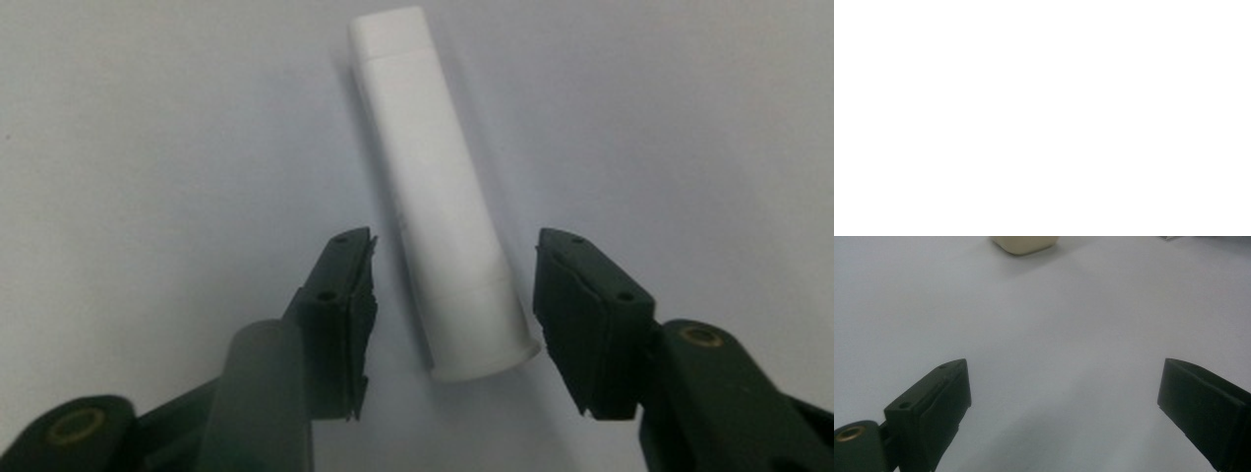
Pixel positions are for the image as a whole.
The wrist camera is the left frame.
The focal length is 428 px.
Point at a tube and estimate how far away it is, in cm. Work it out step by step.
Location: (439, 197)
Edge pixels: (393, 204), (479, 182)
Size in pixels = √((479 - 393)² + (204 - 182)²) = 89 px
True size ≈ 2.1 cm
Distance = focal length × true size / size in pixels = 428 × 2.1 / 89 = 10.1 cm
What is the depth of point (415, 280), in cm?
10.4
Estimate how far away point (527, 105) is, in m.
0.127
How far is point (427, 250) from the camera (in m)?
0.099
